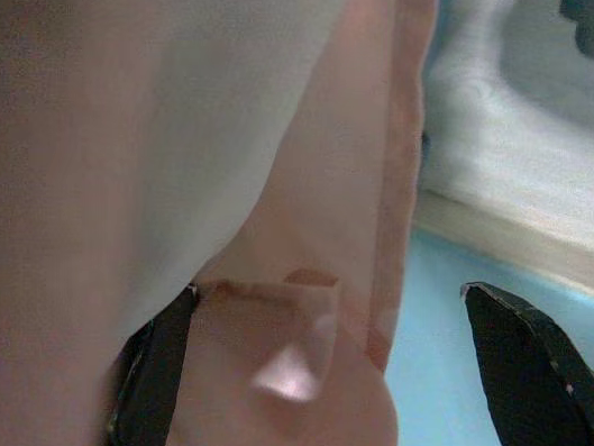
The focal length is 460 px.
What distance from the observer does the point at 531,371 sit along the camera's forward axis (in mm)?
81

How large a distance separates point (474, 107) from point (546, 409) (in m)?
0.607

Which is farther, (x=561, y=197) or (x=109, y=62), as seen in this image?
(x=561, y=197)

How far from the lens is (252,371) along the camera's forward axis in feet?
0.355

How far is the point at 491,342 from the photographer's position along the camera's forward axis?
0.314 feet

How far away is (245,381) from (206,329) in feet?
0.050

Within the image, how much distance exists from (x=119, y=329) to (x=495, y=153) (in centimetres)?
65.0

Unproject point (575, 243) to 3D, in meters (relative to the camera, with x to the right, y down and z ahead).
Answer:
(0.391, 0.028, 0.633)

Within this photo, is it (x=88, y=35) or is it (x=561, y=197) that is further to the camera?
(x=561, y=197)

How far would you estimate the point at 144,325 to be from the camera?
0.259ft

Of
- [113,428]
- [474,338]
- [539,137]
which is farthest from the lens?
[539,137]

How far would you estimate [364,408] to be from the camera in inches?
4.41

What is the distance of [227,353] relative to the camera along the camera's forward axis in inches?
4.23

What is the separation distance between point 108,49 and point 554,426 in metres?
0.095

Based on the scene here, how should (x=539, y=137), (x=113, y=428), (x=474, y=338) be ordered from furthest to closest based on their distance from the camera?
(x=539, y=137) → (x=474, y=338) → (x=113, y=428)

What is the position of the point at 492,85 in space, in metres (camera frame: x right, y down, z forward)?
(0.253, -0.177, 0.591)

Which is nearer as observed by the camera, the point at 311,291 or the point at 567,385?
the point at 567,385

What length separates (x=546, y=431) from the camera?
75 millimetres

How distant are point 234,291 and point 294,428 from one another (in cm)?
3.6

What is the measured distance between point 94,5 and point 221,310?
2.76 inches

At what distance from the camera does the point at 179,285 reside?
0.086 m

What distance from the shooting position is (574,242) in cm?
63.3

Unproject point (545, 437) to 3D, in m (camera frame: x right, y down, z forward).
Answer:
(0.042, 0.036, 0.075)
